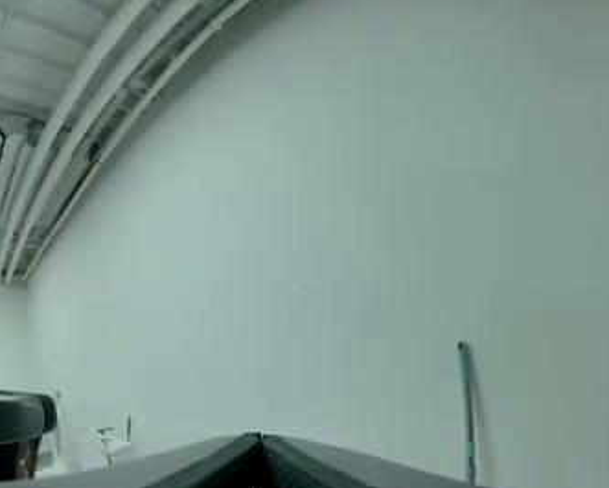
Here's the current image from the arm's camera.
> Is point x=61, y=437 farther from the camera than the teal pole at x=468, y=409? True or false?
true
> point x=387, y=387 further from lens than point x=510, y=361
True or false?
true
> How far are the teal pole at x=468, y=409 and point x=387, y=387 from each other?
about 8.8 inches
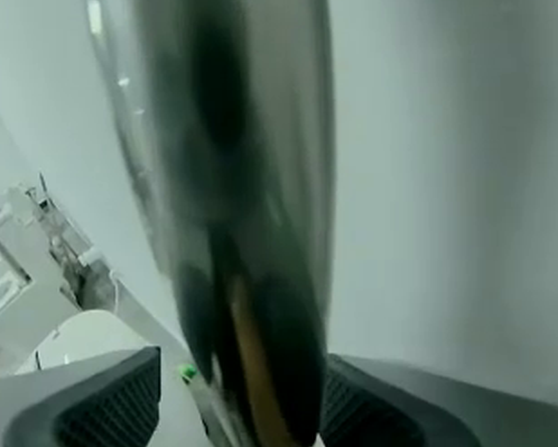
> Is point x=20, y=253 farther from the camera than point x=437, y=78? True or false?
true
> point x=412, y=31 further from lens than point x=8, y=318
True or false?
false
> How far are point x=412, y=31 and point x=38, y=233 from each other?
about 54.4 inches
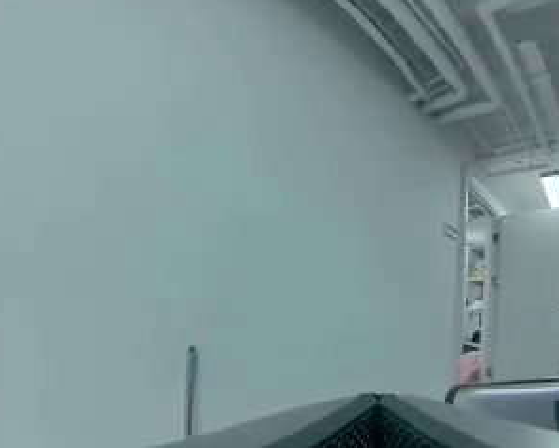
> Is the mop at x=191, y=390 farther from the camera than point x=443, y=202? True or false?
false
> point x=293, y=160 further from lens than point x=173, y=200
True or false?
true
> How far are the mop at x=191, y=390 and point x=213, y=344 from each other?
about 5.9 inches
